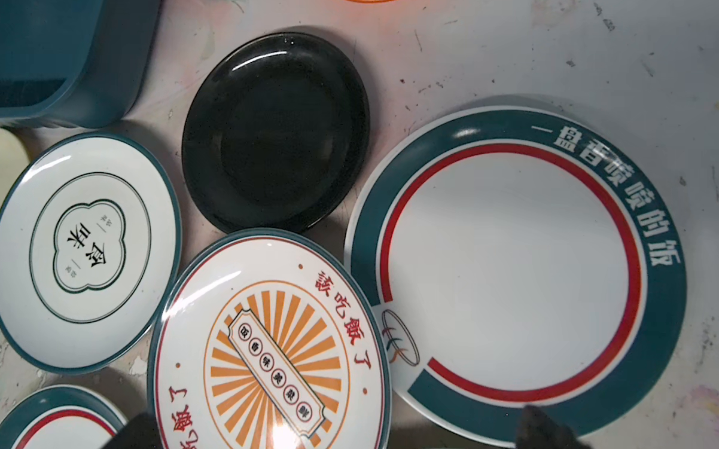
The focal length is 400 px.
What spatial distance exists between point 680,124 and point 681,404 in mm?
147

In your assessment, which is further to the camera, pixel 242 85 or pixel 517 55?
pixel 242 85

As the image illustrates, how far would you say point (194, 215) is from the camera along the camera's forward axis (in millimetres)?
317

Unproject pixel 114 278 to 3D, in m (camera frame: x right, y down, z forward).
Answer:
(-0.201, 0.041, 0.318)

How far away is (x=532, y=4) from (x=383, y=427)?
0.896ft

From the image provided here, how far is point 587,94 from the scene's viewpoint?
0.264 meters

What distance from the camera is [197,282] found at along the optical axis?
0.951ft

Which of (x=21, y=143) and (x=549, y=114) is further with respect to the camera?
(x=21, y=143)

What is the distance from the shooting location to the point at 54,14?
38.5 centimetres

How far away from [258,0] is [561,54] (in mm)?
240

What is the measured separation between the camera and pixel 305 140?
0.296 meters

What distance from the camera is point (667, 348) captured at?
0.221m

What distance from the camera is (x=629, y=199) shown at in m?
0.238

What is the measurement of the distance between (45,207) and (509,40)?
39.7cm

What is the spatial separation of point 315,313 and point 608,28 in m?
0.257

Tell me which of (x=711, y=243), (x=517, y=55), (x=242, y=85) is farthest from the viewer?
(x=242, y=85)

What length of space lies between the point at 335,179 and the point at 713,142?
0.223m

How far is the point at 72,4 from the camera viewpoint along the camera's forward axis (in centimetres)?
38.1

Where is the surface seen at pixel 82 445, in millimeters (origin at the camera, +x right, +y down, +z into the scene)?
(-219, 162, 311)

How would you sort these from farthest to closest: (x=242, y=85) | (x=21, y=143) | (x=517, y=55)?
(x=21, y=143)
(x=242, y=85)
(x=517, y=55)

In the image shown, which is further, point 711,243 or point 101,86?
point 101,86

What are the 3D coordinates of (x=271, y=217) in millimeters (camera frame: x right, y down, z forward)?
(-63, -4, 282)

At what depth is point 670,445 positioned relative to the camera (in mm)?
231
